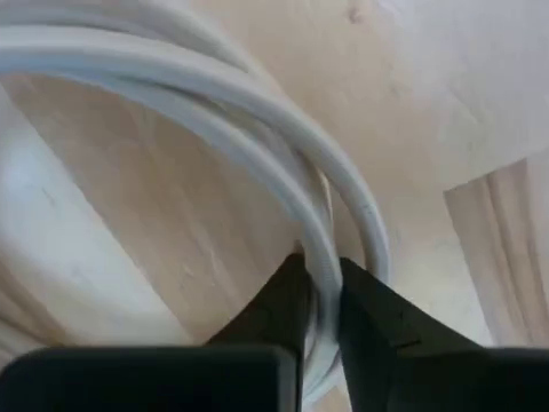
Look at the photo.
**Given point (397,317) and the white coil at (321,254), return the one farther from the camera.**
white coil at (321,254)

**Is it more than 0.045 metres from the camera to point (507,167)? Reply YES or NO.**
YES.

